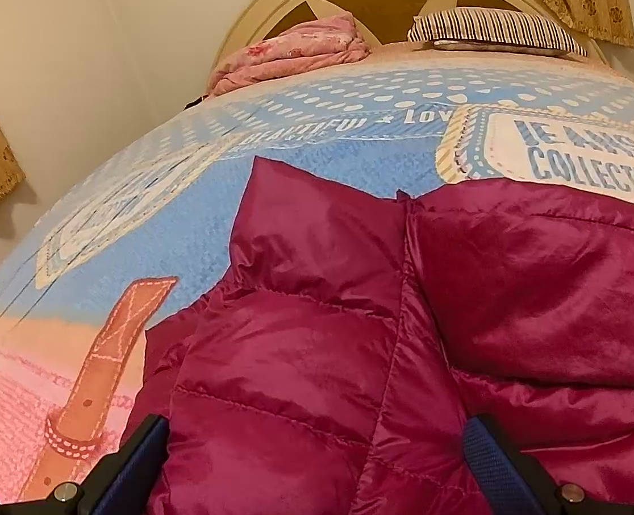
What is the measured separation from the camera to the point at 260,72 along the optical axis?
1076 mm

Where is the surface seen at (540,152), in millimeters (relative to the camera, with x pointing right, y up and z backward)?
(198, 103, -260)

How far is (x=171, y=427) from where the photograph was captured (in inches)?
3.46

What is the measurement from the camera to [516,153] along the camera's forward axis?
26.4 cm

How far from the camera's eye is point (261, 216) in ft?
0.420

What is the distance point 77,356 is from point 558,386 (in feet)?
0.888

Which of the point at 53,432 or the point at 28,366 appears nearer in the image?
the point at 53,432

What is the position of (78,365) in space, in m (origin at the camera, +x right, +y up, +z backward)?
(-0.162, -0.065, -0.188)

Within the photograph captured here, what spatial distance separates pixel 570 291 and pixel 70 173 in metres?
1.888

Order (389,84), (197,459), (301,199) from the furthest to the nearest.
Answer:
1. (389,84)
2. (301,199)
3. (197,459)

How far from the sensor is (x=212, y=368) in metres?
0.099

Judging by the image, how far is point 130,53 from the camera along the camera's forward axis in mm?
1627

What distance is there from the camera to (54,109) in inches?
49.12

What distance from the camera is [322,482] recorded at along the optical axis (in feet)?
0.239

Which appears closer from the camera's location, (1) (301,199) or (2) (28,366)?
(1) (301,199)

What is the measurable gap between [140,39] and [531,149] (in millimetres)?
2140

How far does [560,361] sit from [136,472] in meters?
0.130

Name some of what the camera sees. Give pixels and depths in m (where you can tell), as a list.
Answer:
- bedspread (1, 407)
- pink bundled blanket (295, 52): 1.052 m
- magenta quilted puffer jacket (313, 378): 0.093 m
- striped pillow (494, 29)
